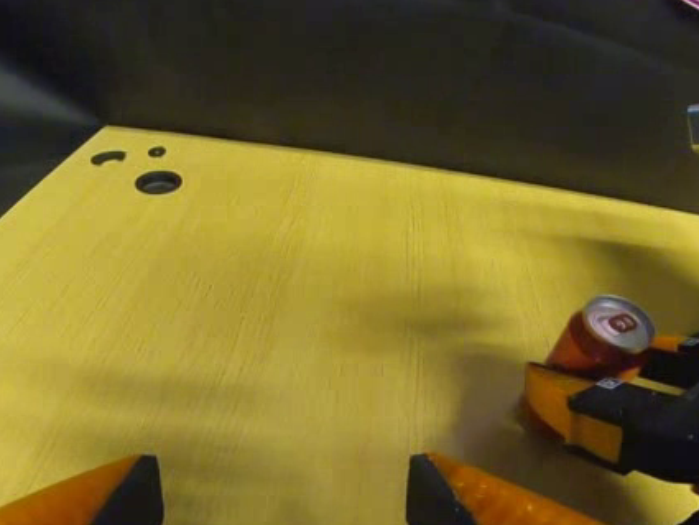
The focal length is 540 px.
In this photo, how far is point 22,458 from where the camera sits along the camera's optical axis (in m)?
0.281

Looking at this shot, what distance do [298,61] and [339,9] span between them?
0.083m

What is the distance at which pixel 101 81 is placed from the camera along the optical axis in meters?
0.547

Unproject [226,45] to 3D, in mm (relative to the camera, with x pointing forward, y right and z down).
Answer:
(507, -127, -263)

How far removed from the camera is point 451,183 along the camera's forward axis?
2.158 feet

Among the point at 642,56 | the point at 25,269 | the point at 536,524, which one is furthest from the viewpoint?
the point at 642,56

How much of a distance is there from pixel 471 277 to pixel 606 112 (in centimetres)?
27.2

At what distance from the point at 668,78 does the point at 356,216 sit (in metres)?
0.409

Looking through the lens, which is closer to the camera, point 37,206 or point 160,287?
point 160,287

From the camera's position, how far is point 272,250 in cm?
50.3

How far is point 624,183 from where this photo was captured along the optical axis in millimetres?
611

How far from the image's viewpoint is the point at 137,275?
0.446 meters

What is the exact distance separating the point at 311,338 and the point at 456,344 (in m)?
0.123

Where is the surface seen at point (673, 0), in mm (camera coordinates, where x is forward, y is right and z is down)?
(411, 353, -298)

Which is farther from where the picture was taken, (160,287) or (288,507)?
(160,287)

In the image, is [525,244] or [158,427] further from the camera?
[525,244]

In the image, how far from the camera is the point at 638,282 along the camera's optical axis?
21.42 inches

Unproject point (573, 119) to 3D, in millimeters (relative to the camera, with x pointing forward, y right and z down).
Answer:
(548, 262, -180)

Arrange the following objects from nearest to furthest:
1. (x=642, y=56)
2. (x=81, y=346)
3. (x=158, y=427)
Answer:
(x=158, y=427) < (x=81, y=346) < (x=642, y=56)

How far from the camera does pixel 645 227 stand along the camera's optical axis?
64.5 cm

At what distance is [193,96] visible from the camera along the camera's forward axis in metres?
0.568

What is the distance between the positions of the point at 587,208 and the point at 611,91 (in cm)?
20.2
